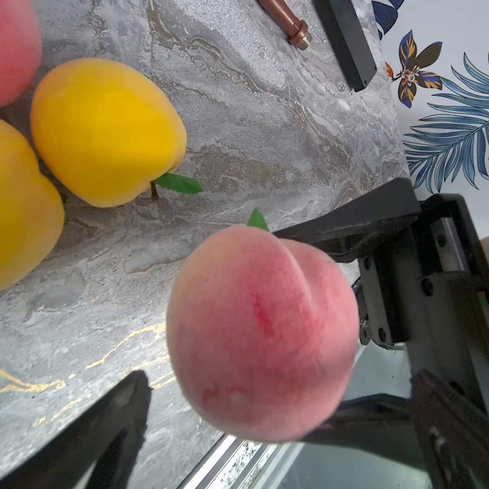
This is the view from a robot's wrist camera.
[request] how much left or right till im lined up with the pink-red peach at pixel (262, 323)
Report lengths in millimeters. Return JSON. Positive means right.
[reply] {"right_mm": -6}
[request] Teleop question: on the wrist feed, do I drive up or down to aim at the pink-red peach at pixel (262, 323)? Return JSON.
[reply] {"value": "up"}
